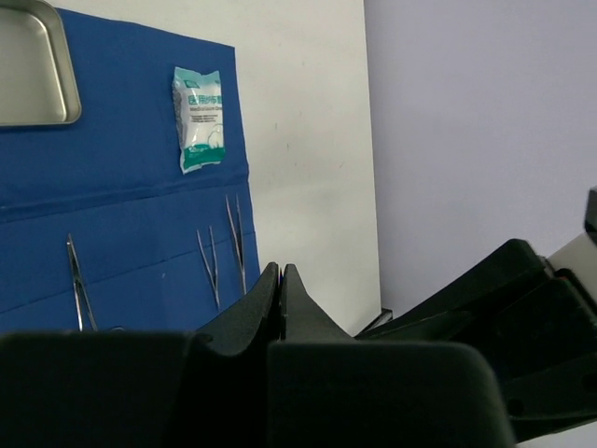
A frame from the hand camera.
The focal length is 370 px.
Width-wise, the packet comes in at 4.8 centimetres.
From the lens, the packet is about 37.5 centimetres away.
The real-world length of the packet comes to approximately 9.7 centimetres.
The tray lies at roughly 28.0 centimetres from the camera.
